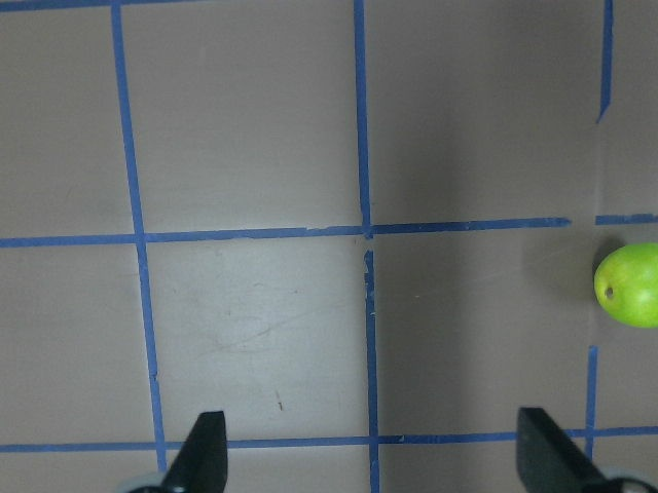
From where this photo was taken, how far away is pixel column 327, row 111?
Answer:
Somewhere near 480 millimeters.
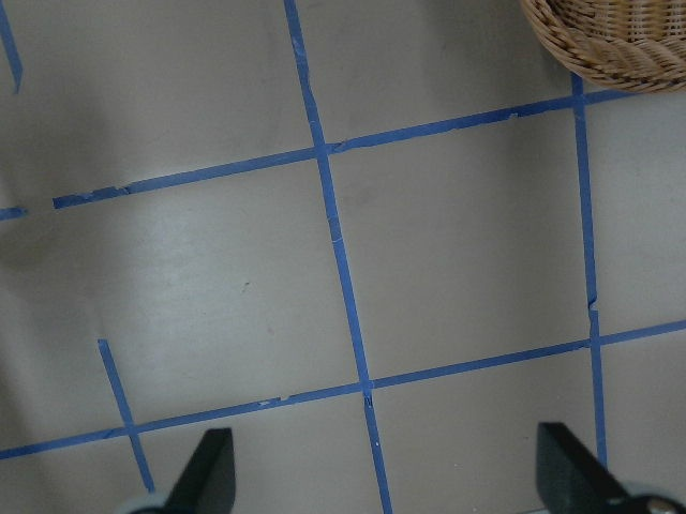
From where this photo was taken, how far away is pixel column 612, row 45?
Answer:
Somewhere near 417 millimeters.
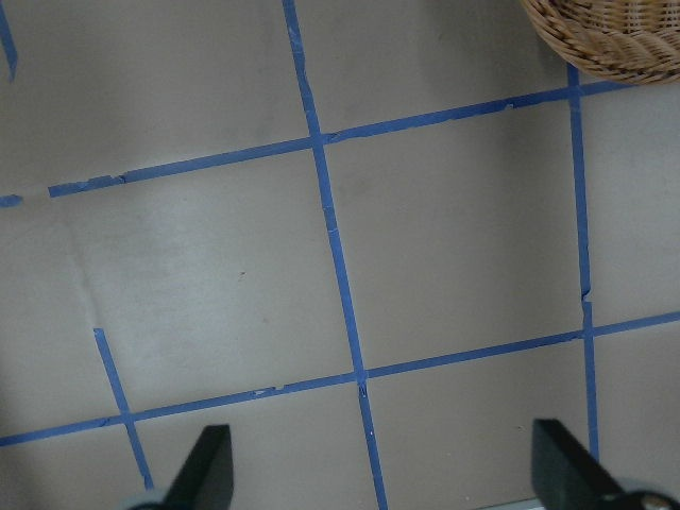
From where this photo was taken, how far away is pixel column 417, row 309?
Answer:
Somewhere near 489 millimeters.
